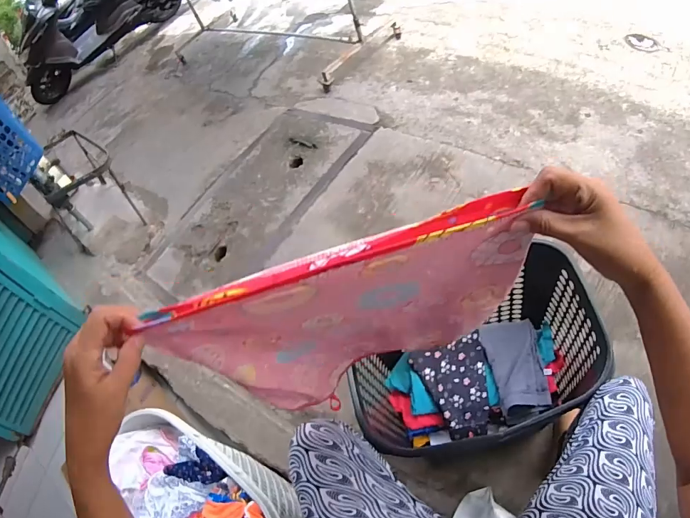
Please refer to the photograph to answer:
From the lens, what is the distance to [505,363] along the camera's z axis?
0.83 meters

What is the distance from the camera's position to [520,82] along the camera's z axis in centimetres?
163.8

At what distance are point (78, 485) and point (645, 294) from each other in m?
0.47

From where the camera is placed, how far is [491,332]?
35.49 inches

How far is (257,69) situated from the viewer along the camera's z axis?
230.7cm

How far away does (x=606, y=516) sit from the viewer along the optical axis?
0.38 metres

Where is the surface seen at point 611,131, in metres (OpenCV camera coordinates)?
(0.993, -0.500, 1.391)

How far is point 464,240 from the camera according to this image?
1.080 ft

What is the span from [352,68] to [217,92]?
2.669ft

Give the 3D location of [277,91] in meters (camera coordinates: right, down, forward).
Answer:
(-0.352, -0.824, 2.057)

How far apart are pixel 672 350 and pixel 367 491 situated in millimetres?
402

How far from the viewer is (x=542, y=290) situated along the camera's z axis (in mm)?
851

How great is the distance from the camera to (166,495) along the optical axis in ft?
2.19

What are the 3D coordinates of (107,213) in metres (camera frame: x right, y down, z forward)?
(-0.995, -0.191, 1.625)

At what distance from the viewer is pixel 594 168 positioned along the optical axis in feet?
4.33

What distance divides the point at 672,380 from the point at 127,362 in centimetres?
42.5
